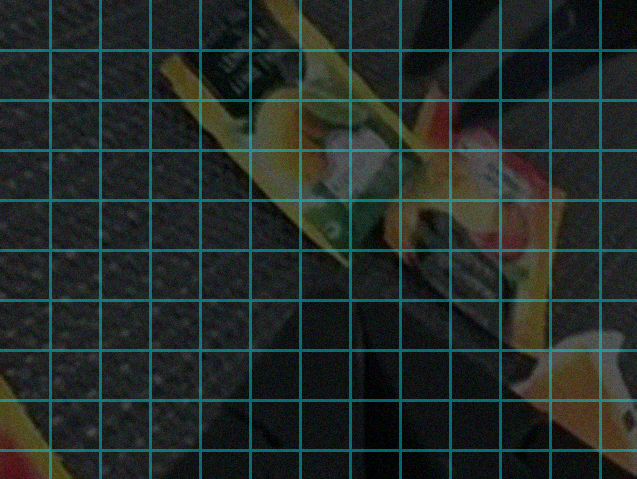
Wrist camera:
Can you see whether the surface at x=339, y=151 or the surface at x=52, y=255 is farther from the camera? Probably the surface at x=339, y=151.
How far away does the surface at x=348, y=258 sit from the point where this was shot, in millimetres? 273mm, roughly.
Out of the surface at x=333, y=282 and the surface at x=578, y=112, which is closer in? I'd say the surface at x=333, y=282.
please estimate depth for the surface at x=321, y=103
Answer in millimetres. I'd estimate 289mm.
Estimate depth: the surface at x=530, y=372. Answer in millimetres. About 308mm.
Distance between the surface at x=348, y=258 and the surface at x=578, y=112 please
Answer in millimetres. Straight line: 158mm.
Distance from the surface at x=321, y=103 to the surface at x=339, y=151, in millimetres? The distance is about 16mm.
